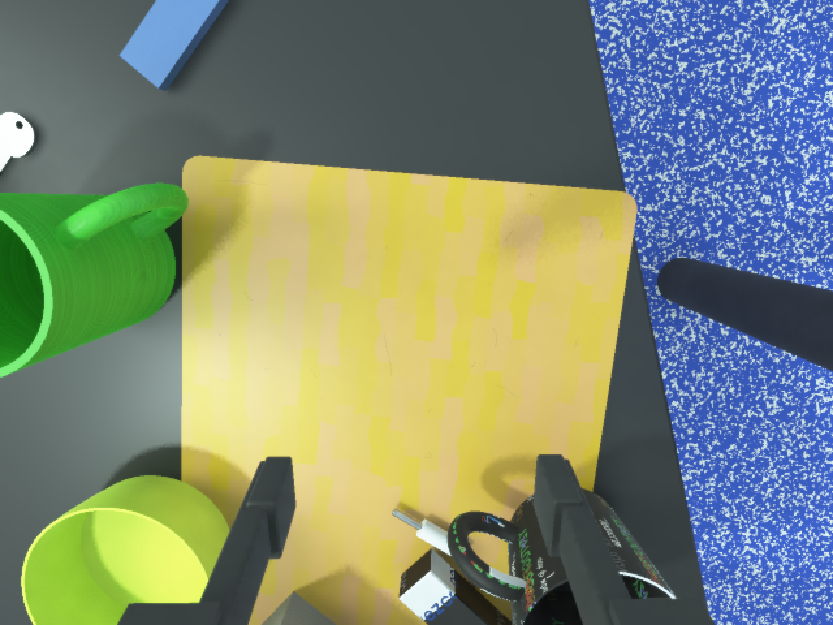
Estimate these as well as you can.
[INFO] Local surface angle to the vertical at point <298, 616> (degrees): 0
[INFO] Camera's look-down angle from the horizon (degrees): 79
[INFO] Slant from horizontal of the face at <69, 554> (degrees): 81
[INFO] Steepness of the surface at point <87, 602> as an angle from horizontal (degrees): 81
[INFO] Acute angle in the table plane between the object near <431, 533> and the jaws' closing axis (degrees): 32
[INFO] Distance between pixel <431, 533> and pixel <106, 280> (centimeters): 20
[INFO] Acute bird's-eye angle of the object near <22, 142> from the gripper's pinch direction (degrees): 49
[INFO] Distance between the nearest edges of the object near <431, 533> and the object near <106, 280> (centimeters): 16
